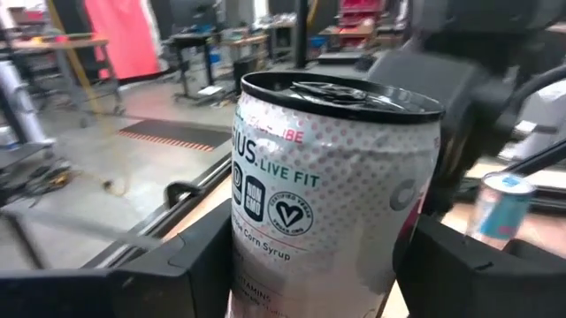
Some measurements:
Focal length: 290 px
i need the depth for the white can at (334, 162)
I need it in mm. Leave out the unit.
57
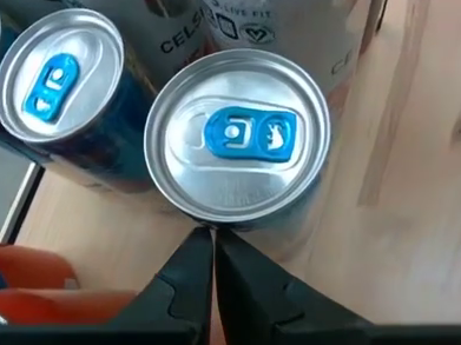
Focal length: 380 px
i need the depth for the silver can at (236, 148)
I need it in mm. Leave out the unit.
103
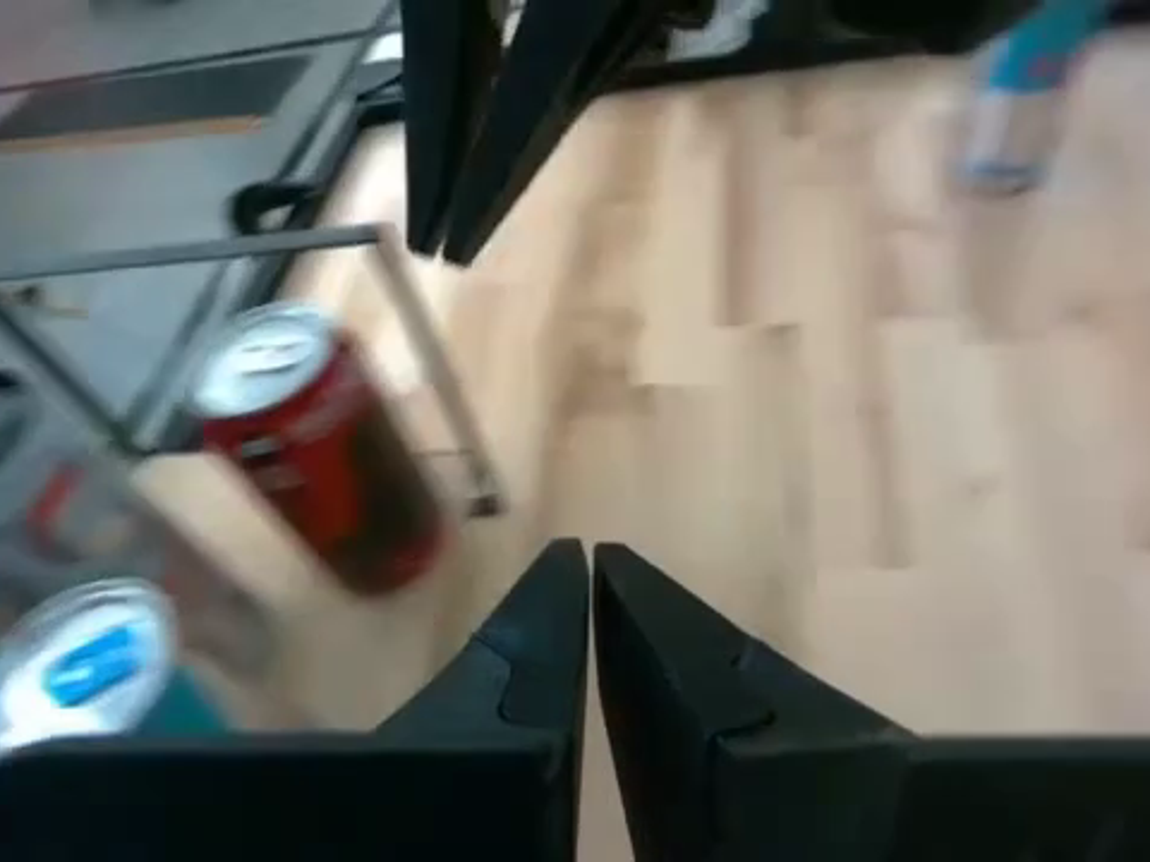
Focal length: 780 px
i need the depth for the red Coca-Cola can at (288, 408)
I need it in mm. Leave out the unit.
252
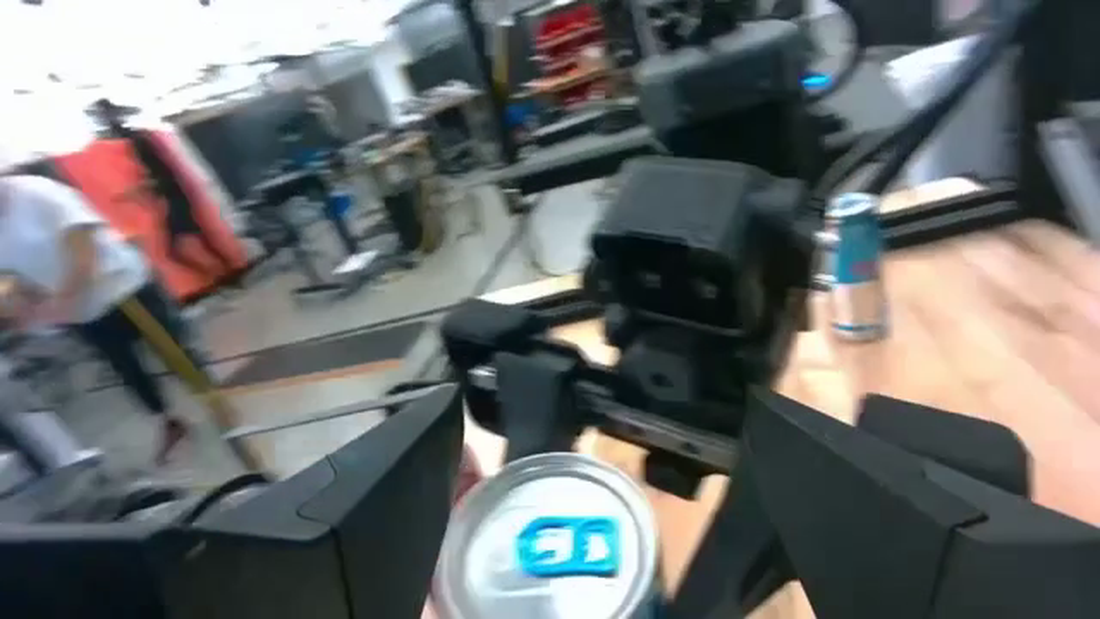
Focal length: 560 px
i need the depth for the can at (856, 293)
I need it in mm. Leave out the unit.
515
